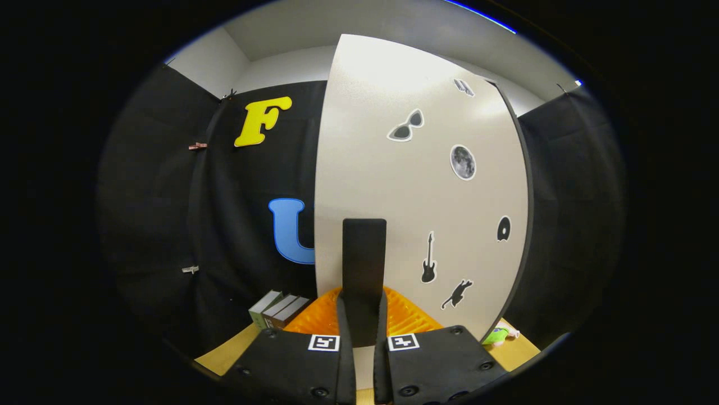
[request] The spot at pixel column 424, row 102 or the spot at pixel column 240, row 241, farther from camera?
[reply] the spot at pixel column 240, row 241
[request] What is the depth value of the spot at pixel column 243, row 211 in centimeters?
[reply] 69.0 centimetres
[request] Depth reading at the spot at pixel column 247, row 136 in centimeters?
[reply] 68.5 centimetres
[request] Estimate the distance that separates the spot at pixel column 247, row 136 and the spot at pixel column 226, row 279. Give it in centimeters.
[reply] 82.3 centimetres
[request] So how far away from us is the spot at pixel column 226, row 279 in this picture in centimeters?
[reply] 67.8 centimetres
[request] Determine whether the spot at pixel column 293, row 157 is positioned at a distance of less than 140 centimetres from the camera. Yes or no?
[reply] yes
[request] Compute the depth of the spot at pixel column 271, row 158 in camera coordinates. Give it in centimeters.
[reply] 69.2 centimetres
